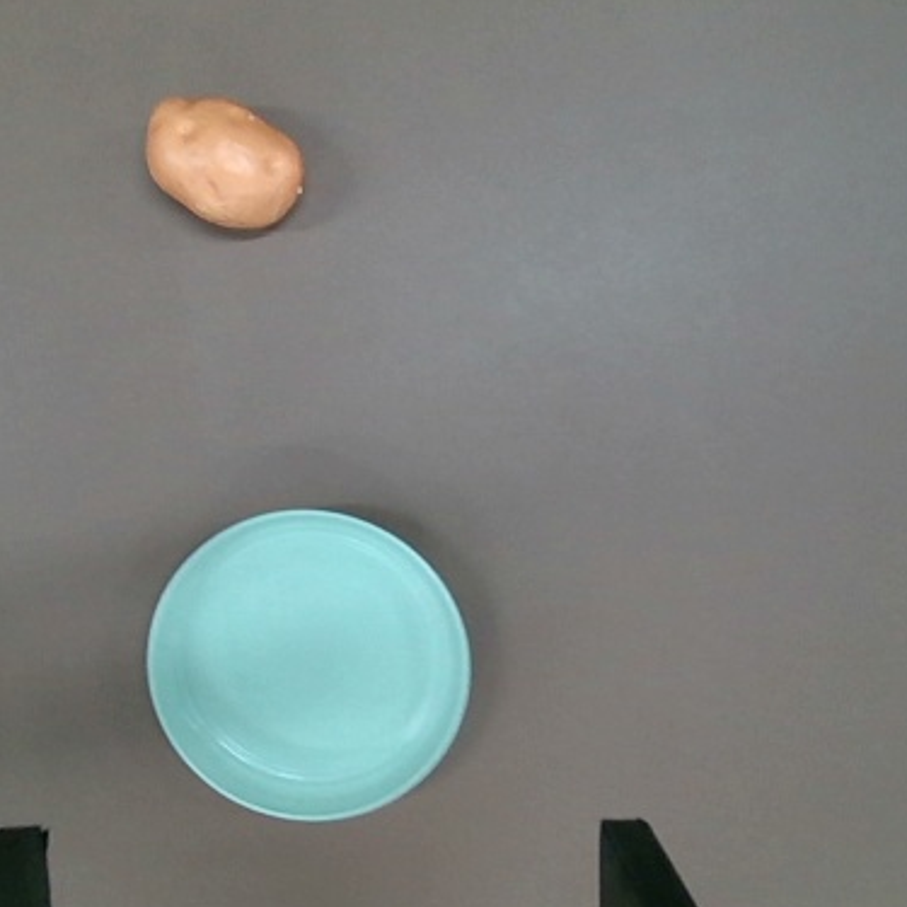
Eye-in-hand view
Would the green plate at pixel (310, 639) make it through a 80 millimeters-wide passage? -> No
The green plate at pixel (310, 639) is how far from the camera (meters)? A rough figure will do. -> It's 0.59 meters away.
